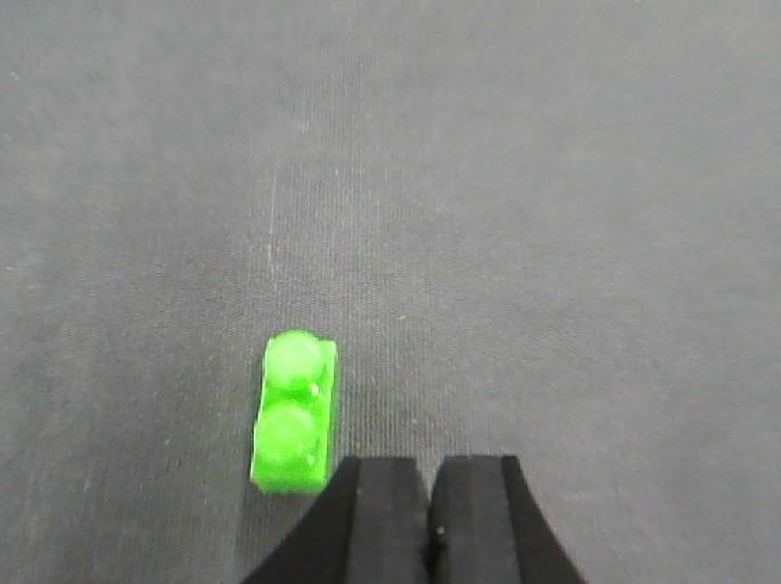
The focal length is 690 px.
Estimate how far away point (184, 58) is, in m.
0.43
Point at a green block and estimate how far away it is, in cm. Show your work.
Position in the image: (295, 423)
Endpoints: (290, 490), (302, 332)
Apparent span = sqrt((302 - 290)^2 + (490 - 332)^2) = 158 px
True span: about 7.1 cm
Distance = focal length * true span / apparent span = 690 * 7.1 / 158 = 31.0 cm
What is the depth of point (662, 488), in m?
0.33
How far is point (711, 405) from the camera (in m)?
0.35
